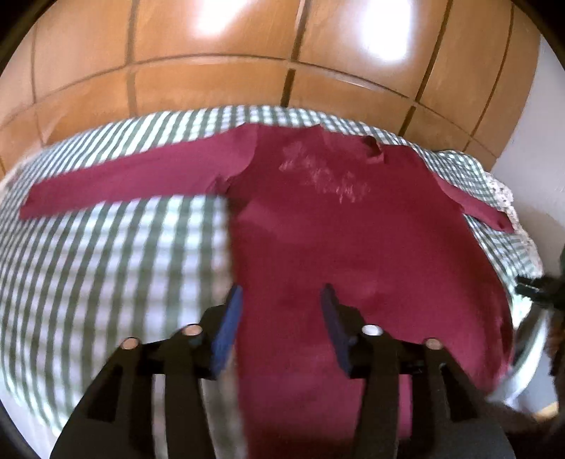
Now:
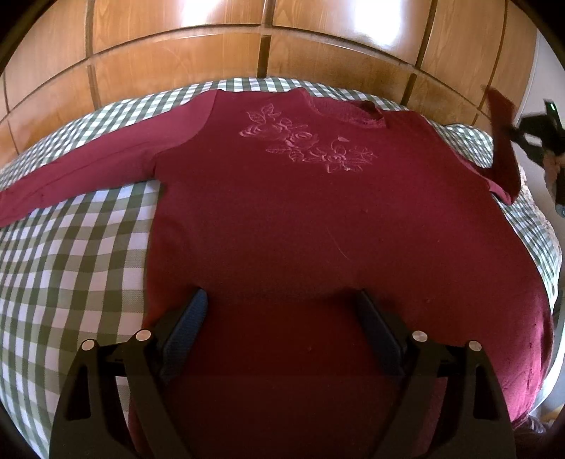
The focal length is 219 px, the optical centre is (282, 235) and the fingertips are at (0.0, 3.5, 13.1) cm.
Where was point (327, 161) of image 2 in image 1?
[340, 193]
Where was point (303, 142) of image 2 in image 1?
[324, 177]
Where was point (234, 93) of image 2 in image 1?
[270, 127]
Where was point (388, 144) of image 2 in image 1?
[385, 177]
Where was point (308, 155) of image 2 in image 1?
[328, 187]
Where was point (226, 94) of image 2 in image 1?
[265, 129]
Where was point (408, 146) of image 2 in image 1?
[397, 178]
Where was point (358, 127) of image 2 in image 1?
[362, 163]
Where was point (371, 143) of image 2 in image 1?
[372, 177]
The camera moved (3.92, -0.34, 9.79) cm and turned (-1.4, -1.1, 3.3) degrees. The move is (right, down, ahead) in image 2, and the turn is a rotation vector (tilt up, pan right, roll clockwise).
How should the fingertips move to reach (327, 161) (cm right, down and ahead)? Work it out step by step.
Match in image 1: (340, 193)
Lens distortion: small
With the camera's turn undone = (340, 193) rotated by (1.4, 1.1, -3.3) degrees = (342, 184)
Disparity in y = 184 - 161 = 23 px
Pixels from centre = 184 - 235 = -51 px
Depth = (focal length * move down - pixels from centre * move ahead) / disparity = (219 * (-0.34) - (-51) * 9.79) / 23 = (-74.46 - (-499.29)) / 23 = 424.83 / 23 = 18.5 cm
Right of the camera: about 4.1 cm
Down from the camera: about -6.6 cm
Offset = (right, down, depth) - fingertips = (4.1, -6.6, 18.5) - (0.0, 3.5, 13.1) = (4.1, -10.1, 5.4) cm
If I closed now, would that point be between the fingertips? no
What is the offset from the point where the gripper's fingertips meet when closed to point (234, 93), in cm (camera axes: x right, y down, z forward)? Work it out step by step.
Match in image 1: (270, 127)
Lens distortion: too large to triangulate
Depth by eye: about 23.4 cm
Right of the camera: about -6.2 cm
Down from the camera: about -18.4 cm
Offset = (right, down, depth) - fingertips = (-6.2, -18.4, 23.4) - (0.0, 3.5, 13.1) = (-6.2, -21.9, 10.3) cm
If I closed now, would that point be between the fingertips? no
